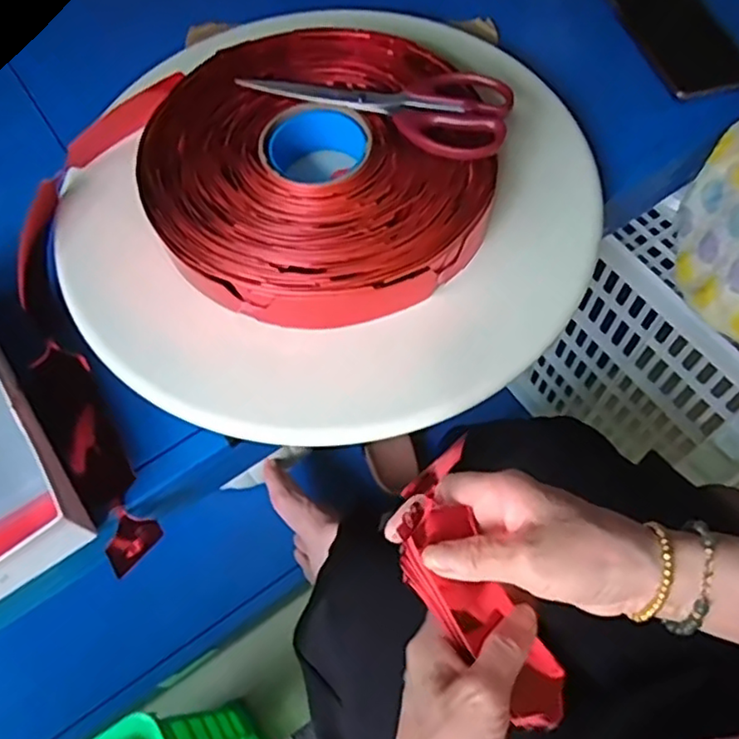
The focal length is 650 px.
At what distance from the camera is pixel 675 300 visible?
0.603m

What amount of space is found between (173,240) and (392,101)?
19.0 centimetres

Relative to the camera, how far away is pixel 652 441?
0.761 meters

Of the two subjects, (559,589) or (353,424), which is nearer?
(559,589)

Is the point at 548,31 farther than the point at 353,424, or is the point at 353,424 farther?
the point at 548,31

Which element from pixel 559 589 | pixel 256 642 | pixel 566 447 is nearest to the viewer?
pixel 559 589

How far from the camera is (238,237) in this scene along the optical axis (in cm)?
43.9

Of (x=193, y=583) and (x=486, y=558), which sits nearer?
(x=486, y=558)

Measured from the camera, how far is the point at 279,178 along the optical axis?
0.455 meters

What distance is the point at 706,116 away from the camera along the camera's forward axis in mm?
549

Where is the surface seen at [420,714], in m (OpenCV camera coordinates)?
(0.024, 0.164, 0.309)

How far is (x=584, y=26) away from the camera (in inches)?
29.64

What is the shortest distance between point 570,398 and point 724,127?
421mm

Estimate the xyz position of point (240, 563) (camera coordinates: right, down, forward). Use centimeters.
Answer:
(-18.0, 27.1, 91.0)

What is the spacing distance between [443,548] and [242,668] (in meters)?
0.670

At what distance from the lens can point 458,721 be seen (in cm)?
29.7

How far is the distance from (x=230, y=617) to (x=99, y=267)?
24.05 inches

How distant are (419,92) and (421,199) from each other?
9.3 centimetres

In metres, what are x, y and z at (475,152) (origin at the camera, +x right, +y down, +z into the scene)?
(0.074, -0.151, 0.453)

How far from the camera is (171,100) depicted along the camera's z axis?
0.497 meters

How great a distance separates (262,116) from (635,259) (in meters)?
0.375

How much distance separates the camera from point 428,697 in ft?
1.029

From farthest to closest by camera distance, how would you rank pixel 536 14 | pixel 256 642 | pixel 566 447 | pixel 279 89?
pixel 256 642 → pixel 536 14 → pixel 566 447 → pixel 279 89
